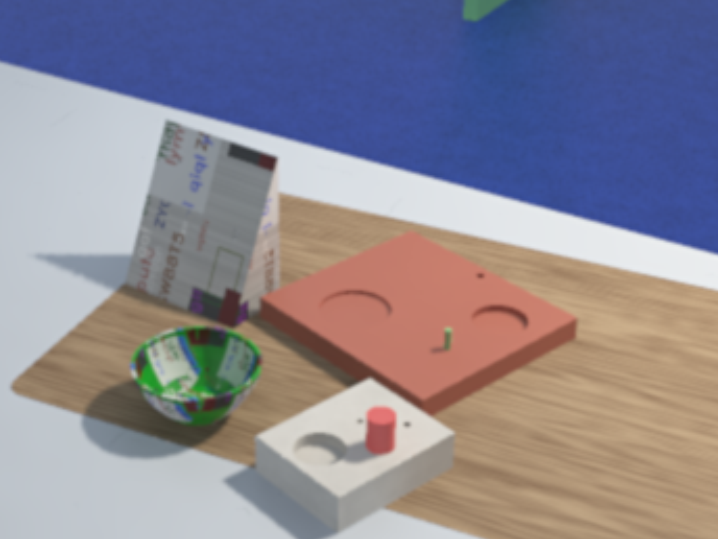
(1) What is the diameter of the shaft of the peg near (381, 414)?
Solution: about 1.9 cm
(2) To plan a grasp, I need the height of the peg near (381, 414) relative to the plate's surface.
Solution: about 2.5 cm
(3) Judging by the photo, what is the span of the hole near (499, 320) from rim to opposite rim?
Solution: about 4.2 cm
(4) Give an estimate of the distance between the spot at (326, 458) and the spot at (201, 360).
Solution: about 14.6 cm
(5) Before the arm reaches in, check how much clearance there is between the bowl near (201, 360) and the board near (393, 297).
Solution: about 6.5 cm
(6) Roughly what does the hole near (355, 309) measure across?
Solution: about 5.5 cm
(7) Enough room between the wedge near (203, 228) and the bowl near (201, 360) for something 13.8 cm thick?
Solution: no
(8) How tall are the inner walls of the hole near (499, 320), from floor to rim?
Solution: about 0.6 cm
